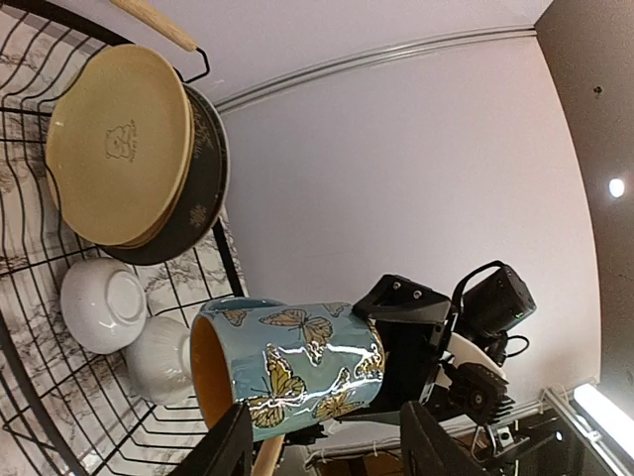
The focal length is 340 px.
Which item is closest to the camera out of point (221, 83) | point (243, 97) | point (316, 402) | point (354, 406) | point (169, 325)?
point (316, 402)

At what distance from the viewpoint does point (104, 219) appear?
0.922ft

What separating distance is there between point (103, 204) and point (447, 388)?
14.26 inches

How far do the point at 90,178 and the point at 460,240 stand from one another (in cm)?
75.4

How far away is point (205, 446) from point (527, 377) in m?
0.964

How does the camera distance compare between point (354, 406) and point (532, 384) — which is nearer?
point (354, 406)

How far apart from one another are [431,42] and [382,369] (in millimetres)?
827

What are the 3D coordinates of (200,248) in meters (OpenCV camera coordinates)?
(-0.243, 0.006, 0.635)

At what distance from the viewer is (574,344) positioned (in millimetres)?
733

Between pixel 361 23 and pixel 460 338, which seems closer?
pixel 460 338

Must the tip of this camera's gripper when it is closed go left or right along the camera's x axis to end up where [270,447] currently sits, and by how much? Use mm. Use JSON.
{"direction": "left", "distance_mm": 51}

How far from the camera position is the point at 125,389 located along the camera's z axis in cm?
34.3

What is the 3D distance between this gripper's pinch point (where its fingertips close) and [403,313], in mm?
146

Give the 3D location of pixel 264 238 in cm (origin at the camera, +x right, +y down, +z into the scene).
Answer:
(-14.6, -1.7, 83.8)

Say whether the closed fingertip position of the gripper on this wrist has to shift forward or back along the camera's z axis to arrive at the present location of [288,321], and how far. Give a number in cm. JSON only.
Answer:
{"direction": "forward", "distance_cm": 8.3}

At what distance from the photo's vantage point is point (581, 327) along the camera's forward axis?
0.727 meters

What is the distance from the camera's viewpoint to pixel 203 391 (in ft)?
0.639

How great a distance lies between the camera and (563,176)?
28.05 inches

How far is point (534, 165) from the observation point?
2.378ft

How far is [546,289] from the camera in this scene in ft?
2.428

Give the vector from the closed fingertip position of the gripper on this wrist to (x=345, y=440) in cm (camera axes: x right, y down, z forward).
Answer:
(6.1, 49.3, 73.3)

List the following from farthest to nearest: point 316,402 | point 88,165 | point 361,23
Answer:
point 361,23 > point 88,165 > point 316,402

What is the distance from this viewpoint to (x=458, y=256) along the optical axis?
2.535ft

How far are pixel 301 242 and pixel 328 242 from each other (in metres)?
0.066

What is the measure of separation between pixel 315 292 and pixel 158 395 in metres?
0.525

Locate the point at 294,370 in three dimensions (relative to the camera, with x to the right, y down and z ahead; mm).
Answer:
(-14, 62, 158)

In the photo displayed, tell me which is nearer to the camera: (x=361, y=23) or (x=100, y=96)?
(x=100, y=96)
